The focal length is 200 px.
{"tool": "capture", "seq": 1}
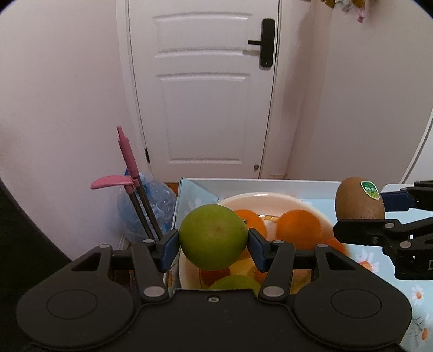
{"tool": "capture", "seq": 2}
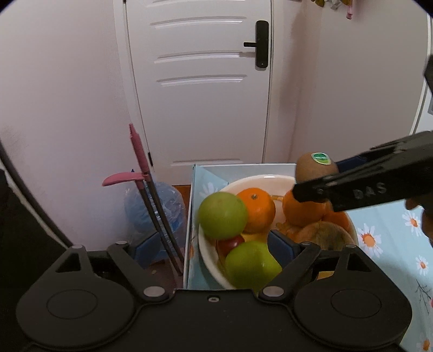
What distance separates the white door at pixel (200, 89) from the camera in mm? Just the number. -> 1034
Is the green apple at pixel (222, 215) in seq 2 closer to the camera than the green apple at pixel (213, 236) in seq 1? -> no
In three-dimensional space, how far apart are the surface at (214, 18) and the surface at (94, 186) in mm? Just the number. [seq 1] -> 933
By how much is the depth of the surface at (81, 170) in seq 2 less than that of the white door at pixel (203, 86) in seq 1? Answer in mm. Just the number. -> 342
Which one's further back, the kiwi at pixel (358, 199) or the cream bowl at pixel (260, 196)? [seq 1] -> cream bowl
